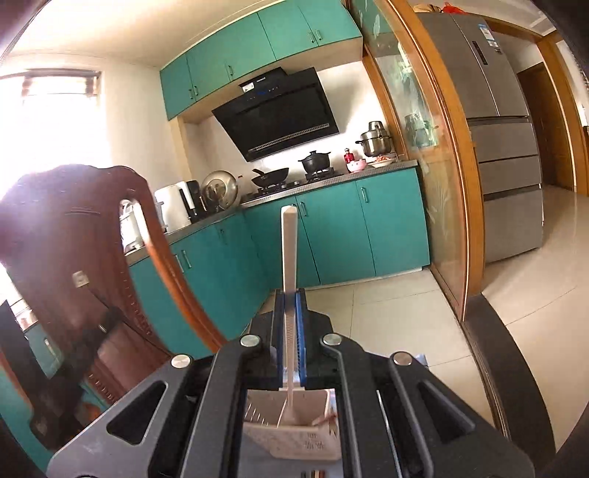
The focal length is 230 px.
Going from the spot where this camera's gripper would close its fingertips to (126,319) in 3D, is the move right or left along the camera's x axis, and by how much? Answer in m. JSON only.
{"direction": "left", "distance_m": 0.276}

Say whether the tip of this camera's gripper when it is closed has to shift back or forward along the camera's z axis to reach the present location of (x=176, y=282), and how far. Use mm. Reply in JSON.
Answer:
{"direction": "forward", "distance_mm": 275}

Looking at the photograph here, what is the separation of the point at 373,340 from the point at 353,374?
1202mm

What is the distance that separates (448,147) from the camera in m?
0.774

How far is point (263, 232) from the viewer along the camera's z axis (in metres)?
1.742

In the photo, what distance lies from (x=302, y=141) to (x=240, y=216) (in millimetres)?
887

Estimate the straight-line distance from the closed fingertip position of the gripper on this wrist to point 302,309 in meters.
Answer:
0.025

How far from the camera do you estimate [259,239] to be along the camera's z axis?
1.766 metres

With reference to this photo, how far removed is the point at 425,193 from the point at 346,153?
78.8 cm

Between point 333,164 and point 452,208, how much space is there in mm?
1229

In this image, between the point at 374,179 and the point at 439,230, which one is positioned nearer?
the point at 439,230

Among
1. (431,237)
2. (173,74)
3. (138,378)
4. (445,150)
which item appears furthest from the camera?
(173,74)

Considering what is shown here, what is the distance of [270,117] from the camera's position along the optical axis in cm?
176.5

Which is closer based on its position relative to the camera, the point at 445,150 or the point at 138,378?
the point at 138,378

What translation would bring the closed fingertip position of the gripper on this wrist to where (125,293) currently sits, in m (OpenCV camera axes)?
(-0.283, 0.056, 0.173)

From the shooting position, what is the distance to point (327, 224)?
1.602 metres

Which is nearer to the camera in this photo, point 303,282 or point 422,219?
point 422,219

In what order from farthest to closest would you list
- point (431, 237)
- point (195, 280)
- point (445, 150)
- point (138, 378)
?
1. point (431, 237)
2. point (195, 280)
3. point (445, 150)
4. point (138, 378)

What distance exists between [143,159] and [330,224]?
1.557 metres

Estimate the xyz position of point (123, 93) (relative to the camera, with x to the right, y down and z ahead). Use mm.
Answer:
(-1417, -1229, 1211)

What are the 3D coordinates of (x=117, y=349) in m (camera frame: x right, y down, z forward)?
(-0.277, 0.175, 0.249)

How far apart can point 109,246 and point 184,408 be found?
0.381 metres

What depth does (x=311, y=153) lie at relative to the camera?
177.2cm

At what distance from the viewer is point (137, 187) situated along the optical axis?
0.382 metres

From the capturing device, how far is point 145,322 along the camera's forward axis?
31.5 centimetres

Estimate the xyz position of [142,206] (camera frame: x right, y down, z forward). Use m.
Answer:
(-0.301, -0.066, 0.386)

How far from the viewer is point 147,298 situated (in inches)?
31.89
